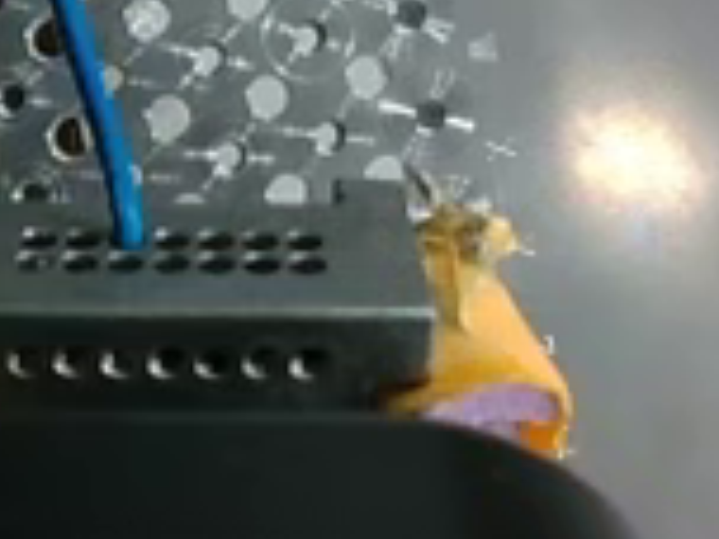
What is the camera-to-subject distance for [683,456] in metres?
0.312

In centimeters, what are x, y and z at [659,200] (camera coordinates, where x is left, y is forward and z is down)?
(-6.1, 30.4, -1.4)

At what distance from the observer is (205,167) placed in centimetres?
28.5

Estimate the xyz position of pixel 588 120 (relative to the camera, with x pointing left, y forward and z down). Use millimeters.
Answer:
(-46, 298, -31)

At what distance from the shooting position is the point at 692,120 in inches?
11.92

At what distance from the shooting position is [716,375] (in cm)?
31.1

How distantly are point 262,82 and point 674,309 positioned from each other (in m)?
0.098

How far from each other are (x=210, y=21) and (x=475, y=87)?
0.055 meters

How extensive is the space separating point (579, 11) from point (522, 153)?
31mm

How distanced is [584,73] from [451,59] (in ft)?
0.090

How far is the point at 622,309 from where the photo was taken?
306 millimetres

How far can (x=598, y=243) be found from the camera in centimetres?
30.3

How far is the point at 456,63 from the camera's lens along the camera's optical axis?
291 mm

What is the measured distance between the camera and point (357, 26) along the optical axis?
286mm

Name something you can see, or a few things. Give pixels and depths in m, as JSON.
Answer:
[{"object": "connector", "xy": [163, 328], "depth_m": 0.111}]
